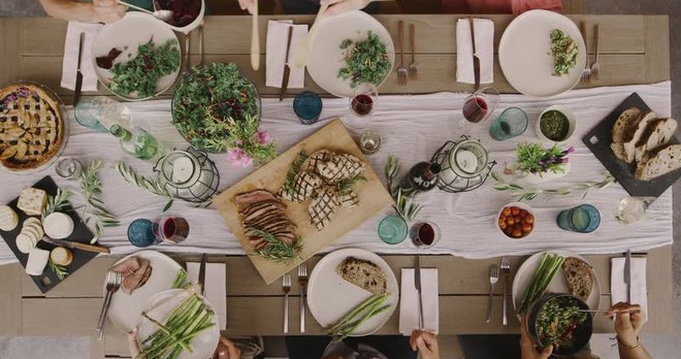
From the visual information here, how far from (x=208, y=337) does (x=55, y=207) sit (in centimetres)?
81

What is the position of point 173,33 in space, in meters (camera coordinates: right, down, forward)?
(-0.68, -0.60, 1.97)

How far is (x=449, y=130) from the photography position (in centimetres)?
201

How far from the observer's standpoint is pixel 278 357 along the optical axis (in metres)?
2.44

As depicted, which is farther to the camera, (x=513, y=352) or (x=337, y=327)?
(x=513, y=352)

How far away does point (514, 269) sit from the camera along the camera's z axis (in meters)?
1.98

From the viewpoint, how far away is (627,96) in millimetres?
2035

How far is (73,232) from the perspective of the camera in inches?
76.2

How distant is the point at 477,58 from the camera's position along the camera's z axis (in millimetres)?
2035

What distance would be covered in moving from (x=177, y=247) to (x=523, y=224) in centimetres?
140

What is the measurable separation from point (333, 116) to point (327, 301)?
762 mm

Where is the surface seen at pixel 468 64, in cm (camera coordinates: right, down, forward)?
(54, -49, 202)

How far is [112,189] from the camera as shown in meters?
1.96

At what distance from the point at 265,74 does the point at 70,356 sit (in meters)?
2.40

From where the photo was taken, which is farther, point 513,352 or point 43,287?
point 513,352

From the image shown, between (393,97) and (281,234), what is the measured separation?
0.74m

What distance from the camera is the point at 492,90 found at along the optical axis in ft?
6.57

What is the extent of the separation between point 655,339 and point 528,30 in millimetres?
2429

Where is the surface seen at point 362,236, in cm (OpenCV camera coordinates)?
(9, 24, 196)

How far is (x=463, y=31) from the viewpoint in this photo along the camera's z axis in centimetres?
203
